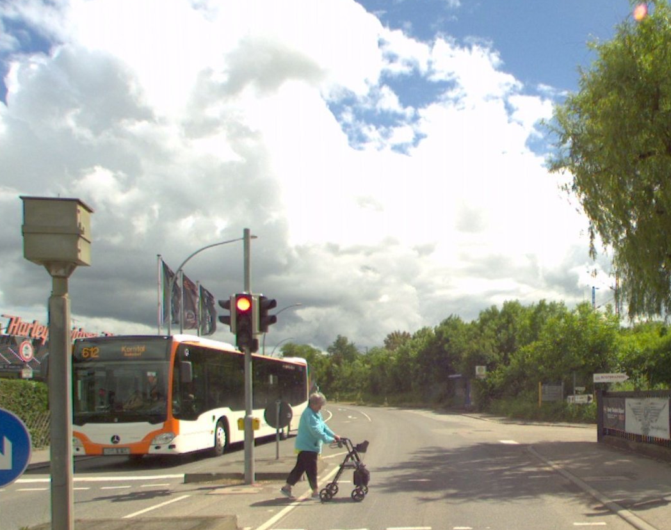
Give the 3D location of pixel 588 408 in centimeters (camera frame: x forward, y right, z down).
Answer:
(3071, 1356, 734)

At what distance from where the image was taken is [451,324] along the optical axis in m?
61.9

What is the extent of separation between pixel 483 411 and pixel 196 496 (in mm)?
36338

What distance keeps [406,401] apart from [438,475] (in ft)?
208

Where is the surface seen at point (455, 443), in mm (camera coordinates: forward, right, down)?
(17109, 3476, 5052)

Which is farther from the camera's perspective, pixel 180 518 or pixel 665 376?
pixel 665 376

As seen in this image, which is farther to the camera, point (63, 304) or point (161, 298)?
point (161, 298)

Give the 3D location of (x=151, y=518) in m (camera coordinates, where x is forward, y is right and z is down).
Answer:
(7.02, -2.01, 2.79)

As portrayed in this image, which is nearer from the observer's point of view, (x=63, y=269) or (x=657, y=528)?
(x=63, y=269)

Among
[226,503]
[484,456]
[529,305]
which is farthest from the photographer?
[529,305]

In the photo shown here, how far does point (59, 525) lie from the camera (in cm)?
687

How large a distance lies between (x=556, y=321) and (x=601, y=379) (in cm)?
523

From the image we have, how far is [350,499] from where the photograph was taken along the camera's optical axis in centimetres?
855

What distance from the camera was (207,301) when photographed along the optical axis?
38597 millimetres

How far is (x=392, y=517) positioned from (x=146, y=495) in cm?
447

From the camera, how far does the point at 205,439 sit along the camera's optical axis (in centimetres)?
1547

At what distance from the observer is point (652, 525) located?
5727mm

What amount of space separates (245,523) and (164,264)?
2550cm

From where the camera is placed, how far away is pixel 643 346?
1363 inches

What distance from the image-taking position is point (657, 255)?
54.8 feet

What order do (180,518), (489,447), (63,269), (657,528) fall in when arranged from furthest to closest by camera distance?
1. (489,447)
2. (180,518)
3. (657,528)
4. (63,269)

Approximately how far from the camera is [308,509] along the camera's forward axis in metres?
7.85

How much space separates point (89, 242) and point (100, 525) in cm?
288
